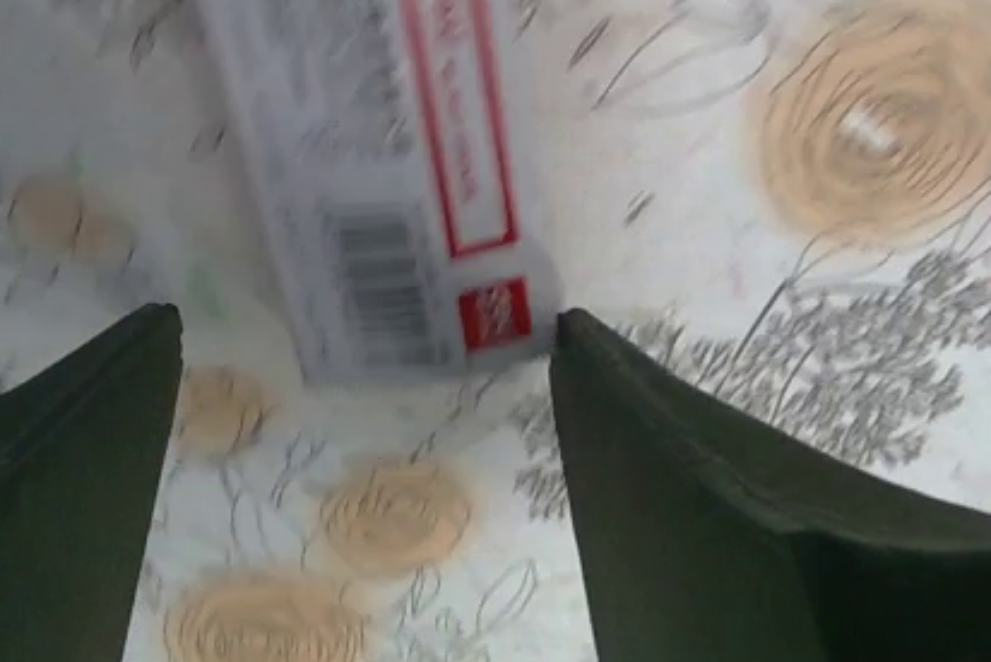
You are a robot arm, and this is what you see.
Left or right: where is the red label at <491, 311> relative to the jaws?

Should be right.

